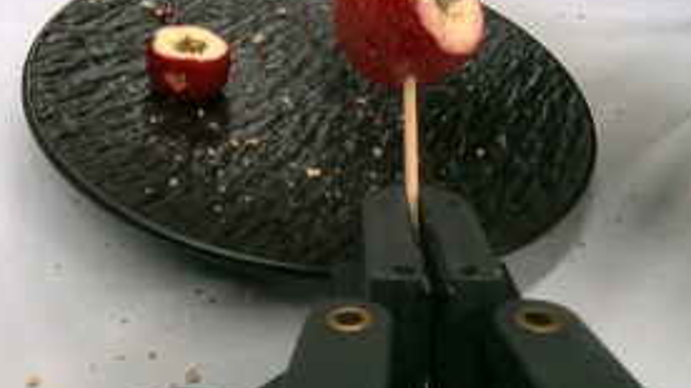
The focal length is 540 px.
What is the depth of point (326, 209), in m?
0.167
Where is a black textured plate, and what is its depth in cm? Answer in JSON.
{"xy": [239, 173], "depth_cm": 17.3}
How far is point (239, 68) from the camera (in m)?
0.220
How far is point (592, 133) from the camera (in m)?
0.202
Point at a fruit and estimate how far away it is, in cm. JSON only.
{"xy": [189, 51], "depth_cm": 20.0}
